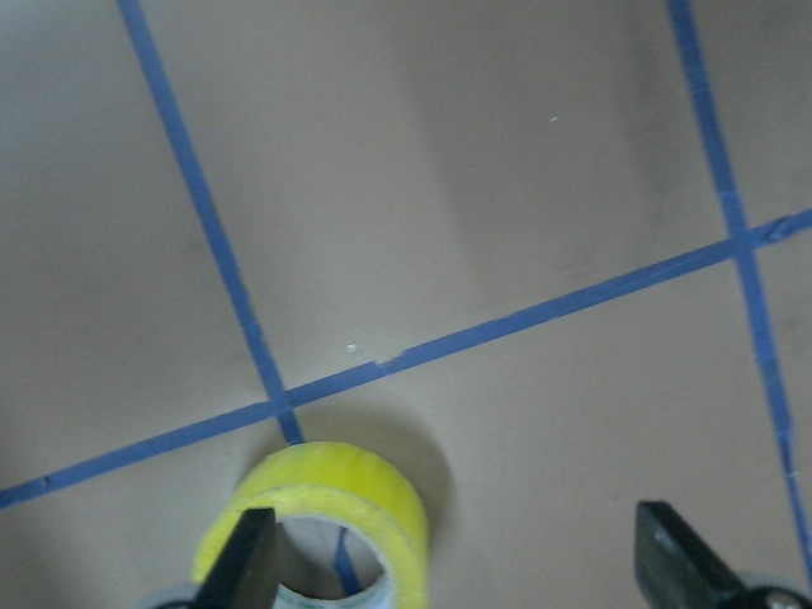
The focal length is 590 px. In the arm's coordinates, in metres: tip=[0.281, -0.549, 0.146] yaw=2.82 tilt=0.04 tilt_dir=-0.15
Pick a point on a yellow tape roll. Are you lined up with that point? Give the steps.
Yellow tape roll: pixel (339, 482)
Spot straight below the gripper: (444, 388)
Offset right in the picture ≈ -0.049 m
Offset up in the picture ≈ -0.035 m
Picture right, in the arm's axes = (cos(yaw), sin(yaw)) = (cos(2.82), sin(2.82)) = (-0.949, 0.316)
Picture up, in the arm's axes = (-sin(yaw), cos(yaw)) = (-0.316, -0.949)
Move = offset right · picture right + offset up · picture up = -0.049 · (-0.949, 0.316) + (-0.035) · (-0.316, -0.949) = (0.058, 0.018) m
New position = tip + move = (0.281, -0.549) + (0.058, 0.018) = (0.339, -0.531) m
Length of the move = √(0.058² + 0.018²) = 0.061 m
Lined up (within 0.02 m)? 0.061 ≥ 0.02, so no
